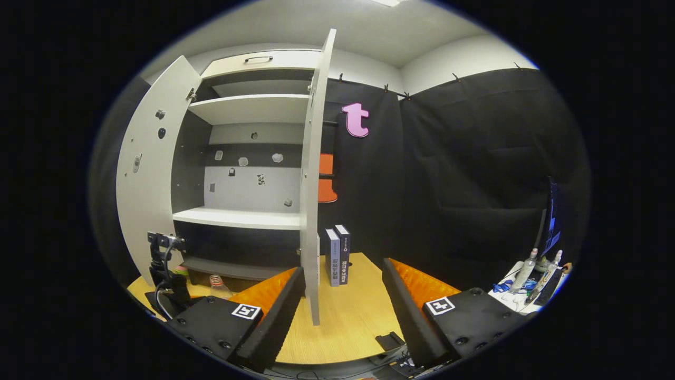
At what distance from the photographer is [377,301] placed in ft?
1.821

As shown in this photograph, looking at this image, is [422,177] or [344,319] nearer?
[344,319]

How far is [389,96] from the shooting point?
1.104 m

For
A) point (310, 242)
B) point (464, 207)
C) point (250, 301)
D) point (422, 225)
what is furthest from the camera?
point (422, 225)

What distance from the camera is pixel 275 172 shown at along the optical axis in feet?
2.451

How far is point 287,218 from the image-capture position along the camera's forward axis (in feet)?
1.928

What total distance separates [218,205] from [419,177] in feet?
3.948

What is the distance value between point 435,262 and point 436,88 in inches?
52.69

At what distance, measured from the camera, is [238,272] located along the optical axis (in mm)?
491

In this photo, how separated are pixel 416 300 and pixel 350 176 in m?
1.010

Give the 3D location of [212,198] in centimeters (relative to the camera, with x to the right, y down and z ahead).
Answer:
(-61.3, 2.6, 65.6)

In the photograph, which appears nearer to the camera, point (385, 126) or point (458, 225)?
point (458, 225)

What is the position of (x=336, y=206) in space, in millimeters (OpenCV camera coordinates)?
(-11, 86, 1051)

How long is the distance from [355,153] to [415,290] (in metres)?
1.046

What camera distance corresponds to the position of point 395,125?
1113 mm

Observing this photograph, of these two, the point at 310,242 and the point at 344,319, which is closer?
the point at 310,242

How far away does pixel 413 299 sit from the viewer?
0.076 meters

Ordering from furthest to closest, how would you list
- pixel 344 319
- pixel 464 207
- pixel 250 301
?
pixel 464 207 > pixel 344 319 > pixel 250 301

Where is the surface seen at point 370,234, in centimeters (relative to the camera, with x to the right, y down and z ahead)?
(22.4, 31.7, 111.5)

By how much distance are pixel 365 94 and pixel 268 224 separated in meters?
1.205

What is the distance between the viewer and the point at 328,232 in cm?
72.8

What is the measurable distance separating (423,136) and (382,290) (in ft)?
3.522

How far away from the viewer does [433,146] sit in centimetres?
91.9
